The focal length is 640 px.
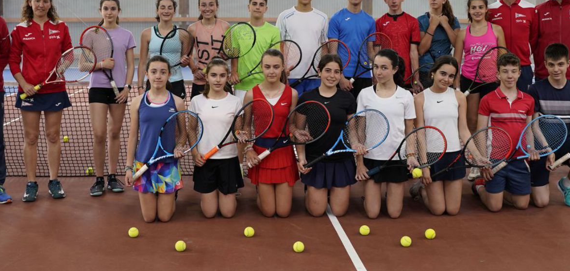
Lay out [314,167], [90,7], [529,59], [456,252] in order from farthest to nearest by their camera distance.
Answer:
[90,7] > [529,59] > [314,167] > [456,252]

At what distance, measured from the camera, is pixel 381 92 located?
4459mm

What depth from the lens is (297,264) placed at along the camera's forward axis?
3.60m

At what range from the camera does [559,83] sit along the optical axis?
4.77 metres

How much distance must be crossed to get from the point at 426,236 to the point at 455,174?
70 cm

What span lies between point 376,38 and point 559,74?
4.52ft

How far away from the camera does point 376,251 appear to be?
3805mm

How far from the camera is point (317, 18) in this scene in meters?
5.11

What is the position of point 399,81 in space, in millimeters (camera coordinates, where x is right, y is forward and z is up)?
(920, 5135, 432)

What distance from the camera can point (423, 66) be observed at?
510cm

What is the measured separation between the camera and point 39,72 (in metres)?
4.77

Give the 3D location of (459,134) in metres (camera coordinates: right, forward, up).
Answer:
(1.25, 4.58, 0.01)

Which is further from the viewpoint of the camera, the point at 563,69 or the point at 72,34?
the point at 72,34

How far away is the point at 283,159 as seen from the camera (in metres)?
4.47

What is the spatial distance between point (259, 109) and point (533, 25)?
104 inches

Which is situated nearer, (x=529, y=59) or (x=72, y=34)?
(x=529, y=59)

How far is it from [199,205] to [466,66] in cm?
243

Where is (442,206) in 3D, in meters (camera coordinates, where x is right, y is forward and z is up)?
(1.11, 4.53, -0.50)

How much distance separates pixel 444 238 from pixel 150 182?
1.97 m

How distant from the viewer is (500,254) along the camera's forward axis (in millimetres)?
3761

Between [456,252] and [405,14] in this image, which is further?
[405,14]

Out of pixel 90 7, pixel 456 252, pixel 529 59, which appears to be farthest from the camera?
pixel 90 7

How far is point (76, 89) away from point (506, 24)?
10.6 meters
